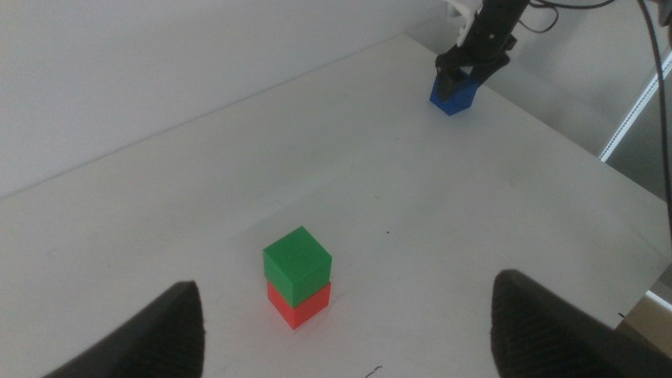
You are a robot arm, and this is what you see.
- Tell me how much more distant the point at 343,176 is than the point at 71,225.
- My estimate is 4.1 inches.
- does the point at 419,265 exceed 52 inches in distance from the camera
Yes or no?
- No
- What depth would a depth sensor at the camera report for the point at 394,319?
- Looks like 21.9 inches.
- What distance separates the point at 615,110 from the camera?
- Approximately 33.3 inches.
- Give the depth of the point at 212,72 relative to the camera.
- Maybe 28.7 inches.
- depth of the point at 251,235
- 24.9 inches from the camera.
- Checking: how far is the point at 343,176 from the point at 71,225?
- Straight line: 14.8 inches.
